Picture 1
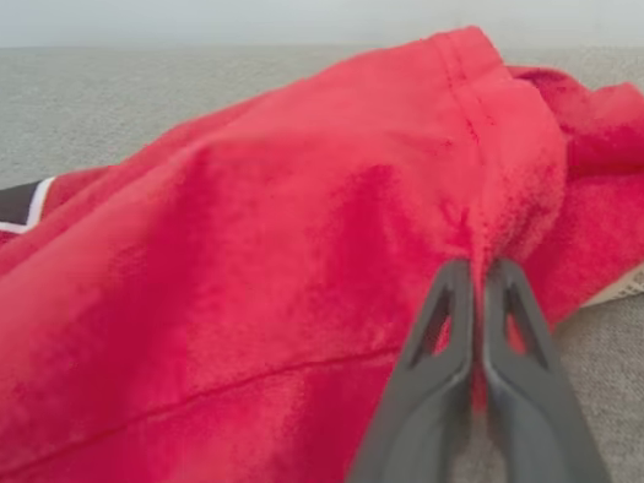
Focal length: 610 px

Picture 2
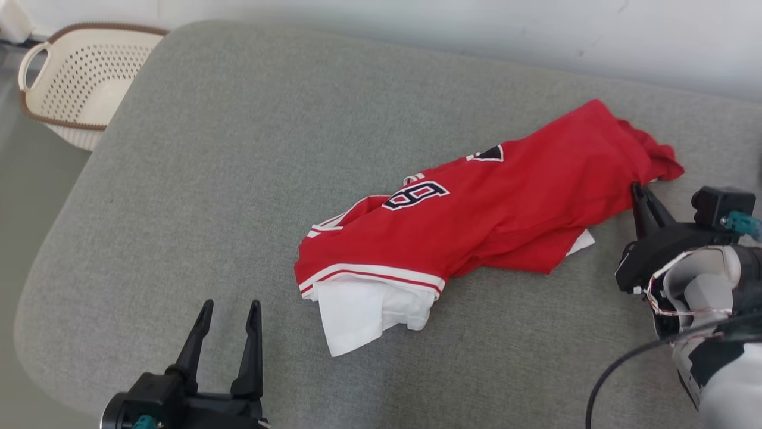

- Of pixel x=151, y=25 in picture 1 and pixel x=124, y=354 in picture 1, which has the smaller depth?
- Pixel x=124, y=354 in picture 1.
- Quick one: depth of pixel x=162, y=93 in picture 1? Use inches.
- 9.3 inches.
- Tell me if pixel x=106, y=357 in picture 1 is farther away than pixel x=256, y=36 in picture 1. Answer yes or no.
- No.
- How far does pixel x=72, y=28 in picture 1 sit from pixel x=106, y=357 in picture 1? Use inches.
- 19.4 inches.
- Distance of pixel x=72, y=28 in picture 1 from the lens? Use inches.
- 21.7 inches.
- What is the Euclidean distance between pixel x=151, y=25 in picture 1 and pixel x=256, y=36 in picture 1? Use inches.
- 3.6 inches.
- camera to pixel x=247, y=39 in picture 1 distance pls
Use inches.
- 18.6 inches.
